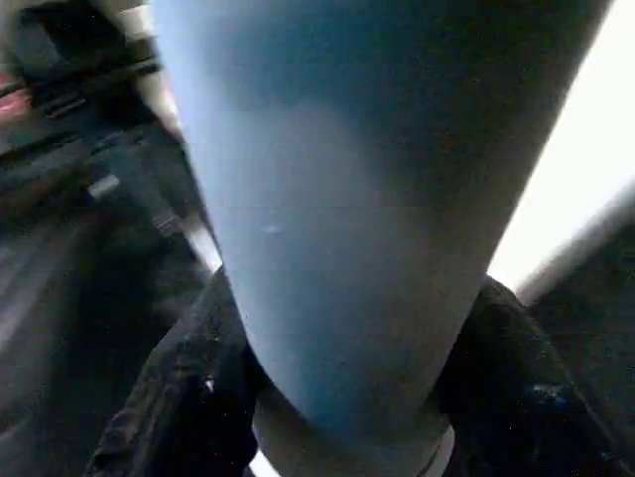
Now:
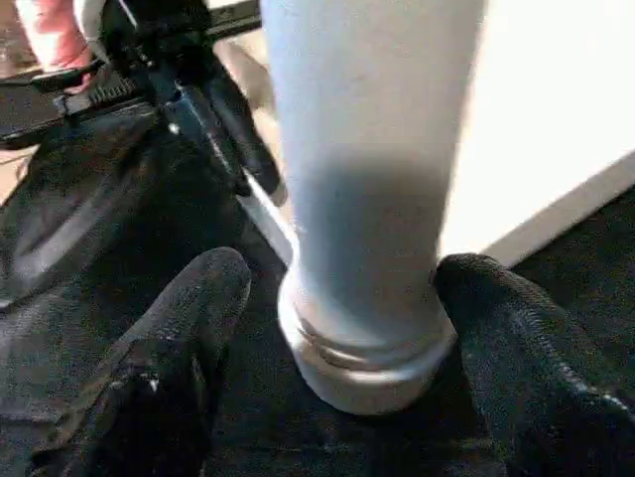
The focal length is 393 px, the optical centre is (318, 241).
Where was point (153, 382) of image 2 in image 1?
on the gripper
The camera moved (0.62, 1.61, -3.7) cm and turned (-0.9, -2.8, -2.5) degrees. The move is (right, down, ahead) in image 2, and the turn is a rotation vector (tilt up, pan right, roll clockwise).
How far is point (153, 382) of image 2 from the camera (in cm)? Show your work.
In image 1: it moves with the camera, so can't triangulate
Estimated depth: about 6.0 cm
